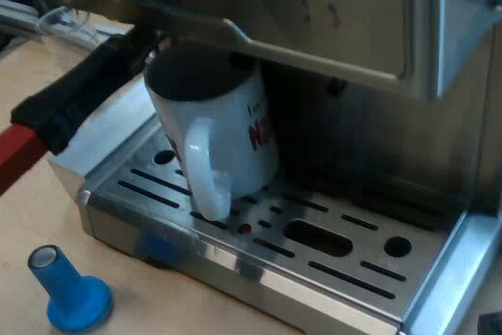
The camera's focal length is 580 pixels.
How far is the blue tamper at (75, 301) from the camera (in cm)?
45.7
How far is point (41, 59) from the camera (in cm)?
74.3
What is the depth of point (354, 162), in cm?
45.8
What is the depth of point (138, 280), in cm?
49.3
